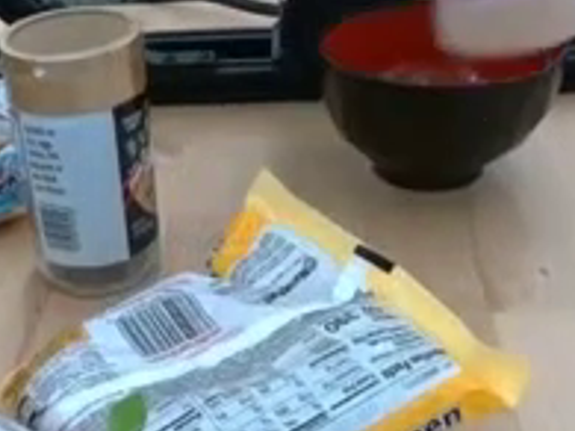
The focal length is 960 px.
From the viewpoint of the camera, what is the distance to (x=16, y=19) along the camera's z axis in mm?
562

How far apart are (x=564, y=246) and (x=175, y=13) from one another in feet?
1.162

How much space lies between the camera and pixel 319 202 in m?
0.487

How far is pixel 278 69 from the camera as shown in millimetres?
583

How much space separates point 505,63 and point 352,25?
3.07 inches

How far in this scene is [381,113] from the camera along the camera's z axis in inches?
18.30

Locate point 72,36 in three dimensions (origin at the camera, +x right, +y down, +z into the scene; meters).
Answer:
(-0.088, -0.072, 0.385)

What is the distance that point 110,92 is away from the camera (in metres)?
0.375

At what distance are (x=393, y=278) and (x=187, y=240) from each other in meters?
0.146

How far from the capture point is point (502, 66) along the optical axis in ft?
1.687

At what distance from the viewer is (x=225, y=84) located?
0.588m

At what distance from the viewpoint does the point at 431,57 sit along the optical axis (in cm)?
53.1

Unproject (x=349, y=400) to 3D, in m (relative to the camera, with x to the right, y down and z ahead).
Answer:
(0.018, 0.056, 0.292)

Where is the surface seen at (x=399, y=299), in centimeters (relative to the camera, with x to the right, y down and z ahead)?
(3.6, 2.9, 33.3)

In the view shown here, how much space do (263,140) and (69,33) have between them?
0.183 metres

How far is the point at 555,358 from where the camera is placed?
0.383m
